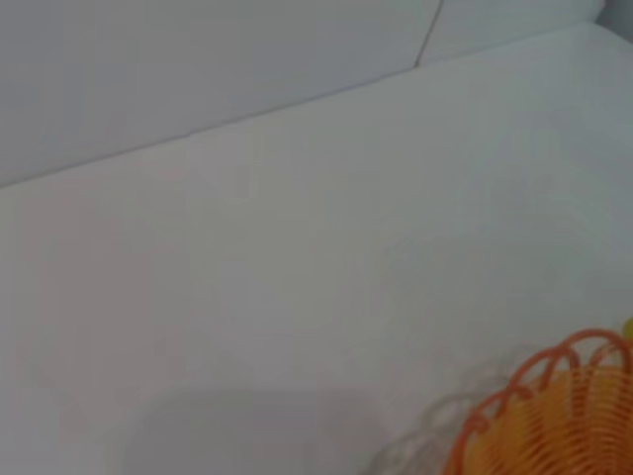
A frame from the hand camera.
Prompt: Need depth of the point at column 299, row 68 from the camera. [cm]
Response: 40.7

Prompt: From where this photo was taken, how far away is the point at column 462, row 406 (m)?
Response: 0.283

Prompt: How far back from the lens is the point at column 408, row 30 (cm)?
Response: 47.0

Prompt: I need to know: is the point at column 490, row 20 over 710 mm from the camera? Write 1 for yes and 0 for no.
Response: 0

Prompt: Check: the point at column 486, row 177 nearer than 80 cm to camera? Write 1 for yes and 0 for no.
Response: 1

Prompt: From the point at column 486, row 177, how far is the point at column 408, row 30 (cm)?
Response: 13.5

